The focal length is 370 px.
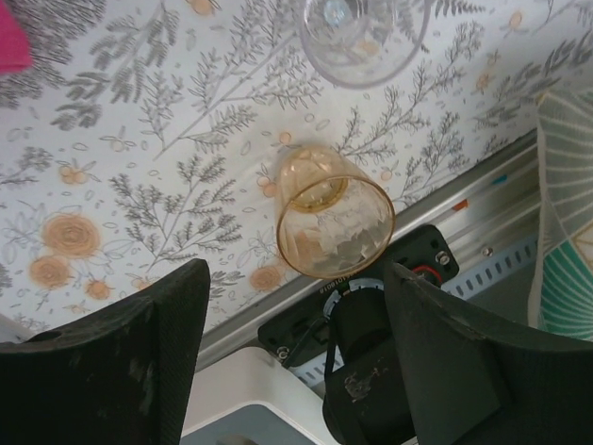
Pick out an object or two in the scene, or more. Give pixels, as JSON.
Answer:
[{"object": "amber glass", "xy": [334, 221]}]

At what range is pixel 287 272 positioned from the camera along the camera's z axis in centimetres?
33.5

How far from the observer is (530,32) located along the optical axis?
259 mm

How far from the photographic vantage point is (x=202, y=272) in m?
0.138

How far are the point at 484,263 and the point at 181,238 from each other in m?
0.290

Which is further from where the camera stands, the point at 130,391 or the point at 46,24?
the point at 46,24

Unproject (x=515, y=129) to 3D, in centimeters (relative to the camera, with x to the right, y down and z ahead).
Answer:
(17.7, -7.5, 29.8)

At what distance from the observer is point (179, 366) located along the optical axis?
0.112m

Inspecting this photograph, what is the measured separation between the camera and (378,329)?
0.297m

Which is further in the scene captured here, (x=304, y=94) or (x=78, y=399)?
(x=304, y=94)

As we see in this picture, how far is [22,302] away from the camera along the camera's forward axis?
0.305m

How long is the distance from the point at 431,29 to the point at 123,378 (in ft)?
0.880

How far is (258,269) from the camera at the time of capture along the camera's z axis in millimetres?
328

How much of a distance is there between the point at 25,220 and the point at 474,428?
0.309 metres

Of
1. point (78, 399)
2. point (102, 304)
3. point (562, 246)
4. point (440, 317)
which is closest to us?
point (78, 399)

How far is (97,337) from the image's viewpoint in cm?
7.2

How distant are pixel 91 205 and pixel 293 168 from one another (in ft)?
0.506

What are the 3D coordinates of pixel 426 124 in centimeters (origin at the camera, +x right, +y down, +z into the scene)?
(9.9, -7.5, 28.3)
